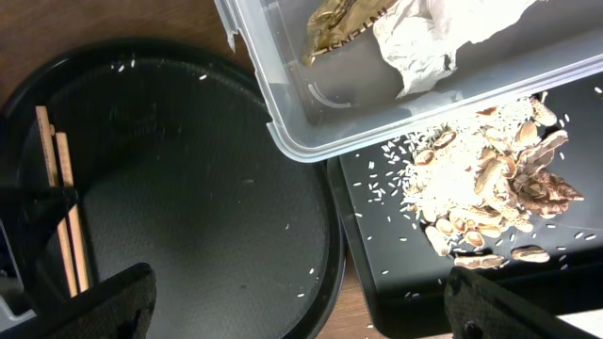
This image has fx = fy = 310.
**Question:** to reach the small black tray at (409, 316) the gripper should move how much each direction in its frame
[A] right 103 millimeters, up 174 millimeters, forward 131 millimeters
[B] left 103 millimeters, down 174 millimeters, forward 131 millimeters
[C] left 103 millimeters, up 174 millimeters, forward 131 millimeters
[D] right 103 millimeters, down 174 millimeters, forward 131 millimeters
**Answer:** D

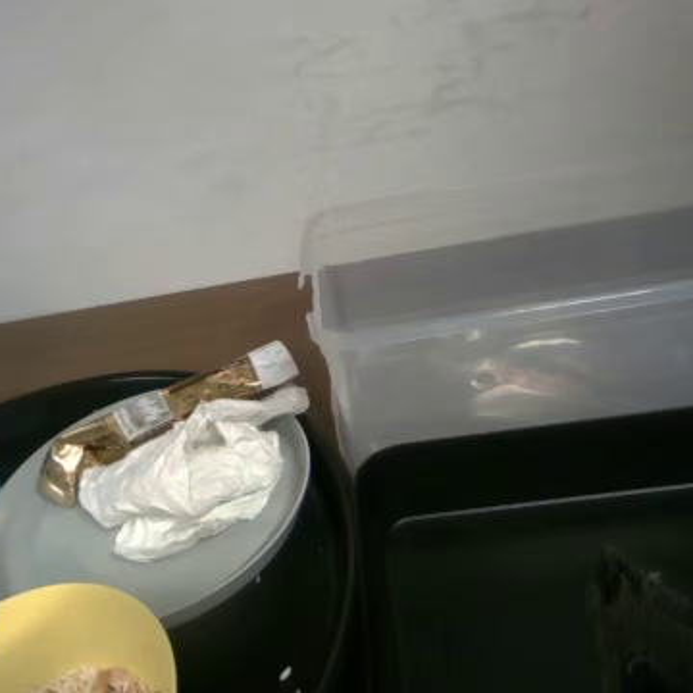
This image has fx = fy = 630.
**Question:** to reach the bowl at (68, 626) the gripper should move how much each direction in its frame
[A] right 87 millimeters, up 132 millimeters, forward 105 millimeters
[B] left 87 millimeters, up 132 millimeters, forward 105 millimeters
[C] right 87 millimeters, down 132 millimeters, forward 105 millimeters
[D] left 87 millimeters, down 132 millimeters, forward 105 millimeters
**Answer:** D

